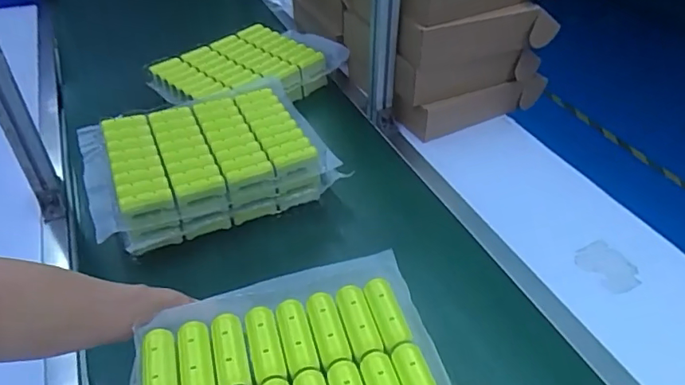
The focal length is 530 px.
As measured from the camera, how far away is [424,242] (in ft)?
2.887

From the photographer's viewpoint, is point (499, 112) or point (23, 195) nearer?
point (499, 112)

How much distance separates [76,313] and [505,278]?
2.001 feet

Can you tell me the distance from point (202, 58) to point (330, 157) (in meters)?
0.536

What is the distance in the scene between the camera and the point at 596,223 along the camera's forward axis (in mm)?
910

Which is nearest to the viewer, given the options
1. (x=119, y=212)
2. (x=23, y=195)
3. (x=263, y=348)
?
(x=263, y=348)

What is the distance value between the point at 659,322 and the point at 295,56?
89.1 centimetres

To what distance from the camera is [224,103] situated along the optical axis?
1.013 meters

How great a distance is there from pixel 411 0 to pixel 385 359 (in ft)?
2.325

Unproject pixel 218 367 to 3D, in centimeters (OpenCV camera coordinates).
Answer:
(-11.4, 16.1, 48.2)

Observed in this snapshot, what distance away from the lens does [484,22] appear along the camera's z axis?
100.2cm

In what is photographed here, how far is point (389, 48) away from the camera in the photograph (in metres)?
1.057

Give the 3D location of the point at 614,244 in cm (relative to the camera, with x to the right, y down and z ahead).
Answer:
(45.3, 8.7, 87.4)

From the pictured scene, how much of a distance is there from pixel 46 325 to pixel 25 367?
0.770 feet

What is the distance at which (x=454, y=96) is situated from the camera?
1.087m

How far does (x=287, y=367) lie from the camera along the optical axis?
1.588 ft

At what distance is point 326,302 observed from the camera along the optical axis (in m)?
0.530

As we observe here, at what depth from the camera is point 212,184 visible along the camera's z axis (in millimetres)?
821

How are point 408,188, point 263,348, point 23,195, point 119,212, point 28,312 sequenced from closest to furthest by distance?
point 28,312
point 263,348
point 119,212
point 408,188
point 23,195

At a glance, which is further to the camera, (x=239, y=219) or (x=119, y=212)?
(x=239, y=219)

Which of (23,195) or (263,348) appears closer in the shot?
(263,348)

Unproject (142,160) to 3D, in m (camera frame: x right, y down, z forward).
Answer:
(-0.329, -0.053, 0.865)

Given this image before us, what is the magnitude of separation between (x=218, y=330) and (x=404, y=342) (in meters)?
0.178
